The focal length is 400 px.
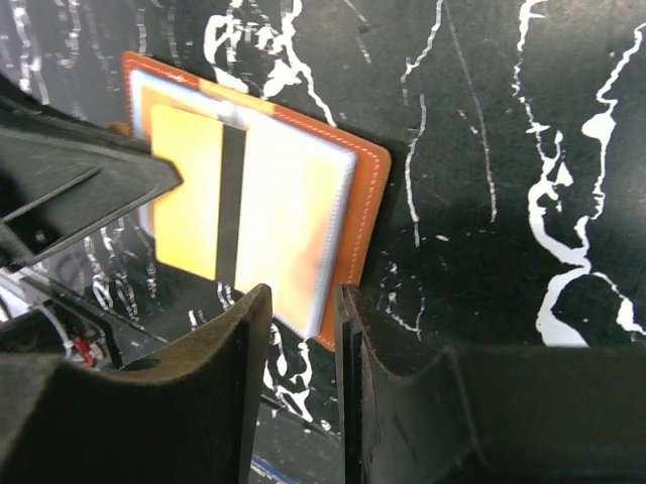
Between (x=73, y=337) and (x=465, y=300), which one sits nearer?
(x=465, y=300)

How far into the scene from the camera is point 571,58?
104 mm

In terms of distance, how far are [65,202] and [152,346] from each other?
0.182 metres

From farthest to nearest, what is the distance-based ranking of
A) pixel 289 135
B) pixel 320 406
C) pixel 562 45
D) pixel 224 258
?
pixel 320 406, pixel 224 258, pixel 289 135, pixel 562 45

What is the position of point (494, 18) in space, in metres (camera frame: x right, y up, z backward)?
(0.048, 0.064, -0.111)

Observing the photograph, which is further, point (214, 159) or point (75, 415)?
point (214, 159)

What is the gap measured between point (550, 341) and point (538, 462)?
0.124 meters

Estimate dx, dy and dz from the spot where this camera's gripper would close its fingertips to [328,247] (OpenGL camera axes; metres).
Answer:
(0.010, 0.016, -0.013)

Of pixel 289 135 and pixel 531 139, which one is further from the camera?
pixel 289 135

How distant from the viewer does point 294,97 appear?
6.25 inches

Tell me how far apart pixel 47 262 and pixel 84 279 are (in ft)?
0.257

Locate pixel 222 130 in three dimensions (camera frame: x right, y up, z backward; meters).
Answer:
(-0.044, 0.050, -0.171)

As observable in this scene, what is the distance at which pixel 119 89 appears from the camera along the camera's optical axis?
225 mm

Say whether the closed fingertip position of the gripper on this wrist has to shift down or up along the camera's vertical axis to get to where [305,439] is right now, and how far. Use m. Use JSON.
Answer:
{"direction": "down", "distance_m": 0.105}

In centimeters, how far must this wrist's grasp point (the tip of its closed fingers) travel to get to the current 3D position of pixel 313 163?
4.8

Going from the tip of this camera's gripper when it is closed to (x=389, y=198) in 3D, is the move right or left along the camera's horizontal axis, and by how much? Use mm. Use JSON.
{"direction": "right", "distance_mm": 33}

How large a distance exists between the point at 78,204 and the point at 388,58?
0.508 ft

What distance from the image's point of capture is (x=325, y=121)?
0.507 feet

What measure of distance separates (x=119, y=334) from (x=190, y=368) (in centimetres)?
34.9

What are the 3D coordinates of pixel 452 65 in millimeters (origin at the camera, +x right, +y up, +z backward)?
(40, 56, -121)

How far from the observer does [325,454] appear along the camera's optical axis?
0.241m

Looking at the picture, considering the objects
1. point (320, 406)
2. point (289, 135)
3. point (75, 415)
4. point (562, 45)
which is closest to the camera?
point (75, 415)

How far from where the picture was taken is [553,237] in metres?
0.122

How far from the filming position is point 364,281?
172 mm

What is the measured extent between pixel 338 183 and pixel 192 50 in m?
0.100

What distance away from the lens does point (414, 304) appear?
0.530 feet

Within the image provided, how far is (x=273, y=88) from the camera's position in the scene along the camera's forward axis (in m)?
0.163
